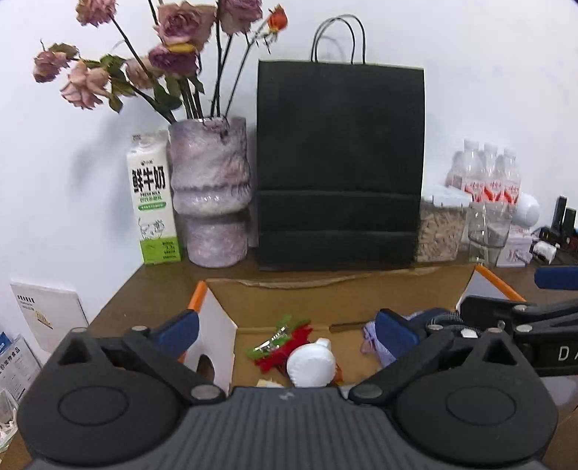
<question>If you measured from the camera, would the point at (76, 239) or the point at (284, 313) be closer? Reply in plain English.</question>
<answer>That's the point at (284, 313).</answer>
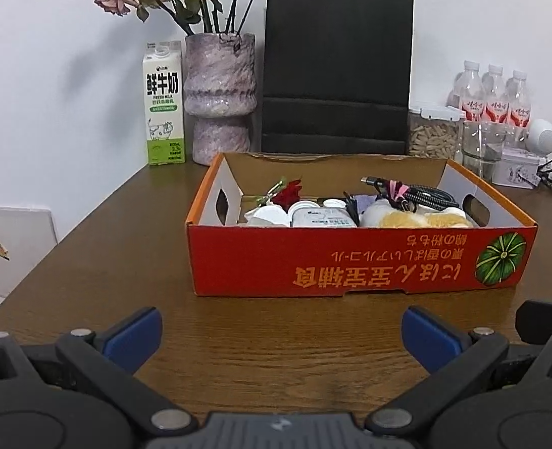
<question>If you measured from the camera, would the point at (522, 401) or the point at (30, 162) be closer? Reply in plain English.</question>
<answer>That's the point at (522, 401).</answer>
